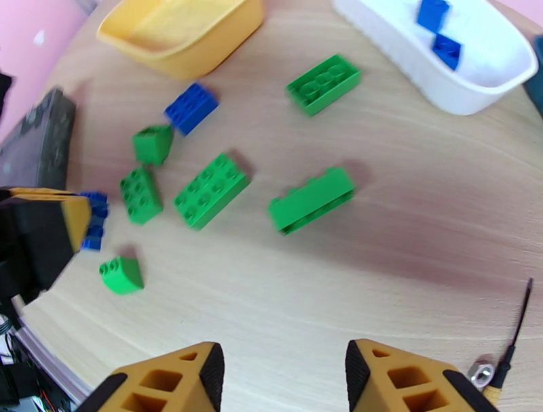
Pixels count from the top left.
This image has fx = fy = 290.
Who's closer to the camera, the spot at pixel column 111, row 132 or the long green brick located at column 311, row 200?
The long green brick located at column 311, row 200.
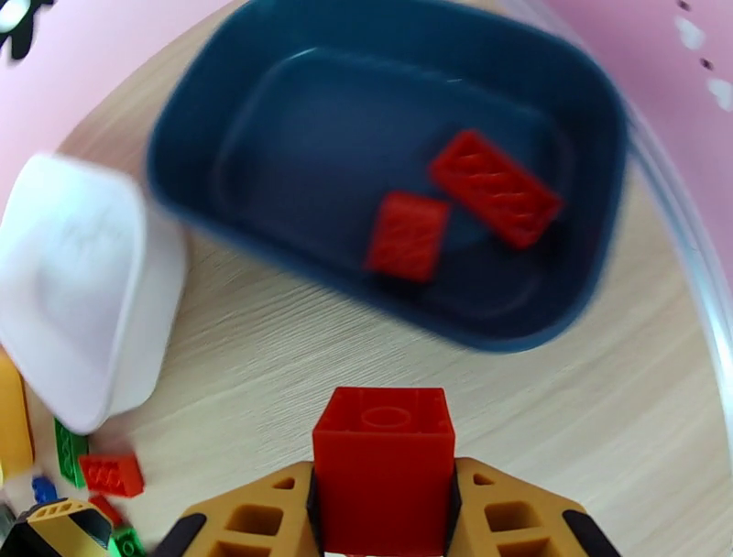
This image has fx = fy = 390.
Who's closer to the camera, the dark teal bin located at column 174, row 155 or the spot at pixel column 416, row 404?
The spot at pixel column 416, row 404.
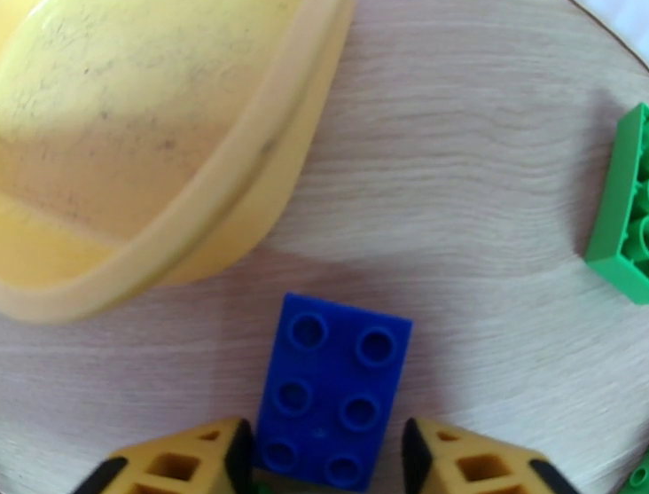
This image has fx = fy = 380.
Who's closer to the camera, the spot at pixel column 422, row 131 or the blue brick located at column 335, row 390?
The blue brick located at column 335, row 390.
